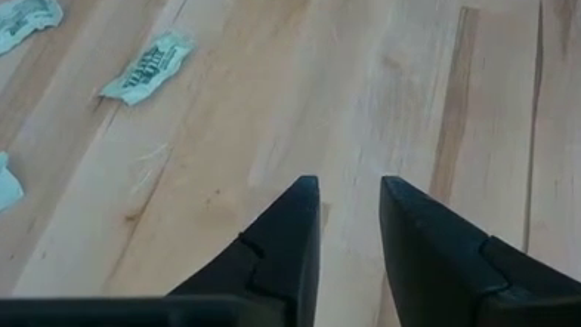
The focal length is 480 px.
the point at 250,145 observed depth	24.8 centimeters.
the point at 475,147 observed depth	23.2 centimeters.
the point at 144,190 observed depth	24.6 centimeters.
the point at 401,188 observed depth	9.8 centimeters.
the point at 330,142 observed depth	24.3 centimeters.
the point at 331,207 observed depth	22.9 centimeters.
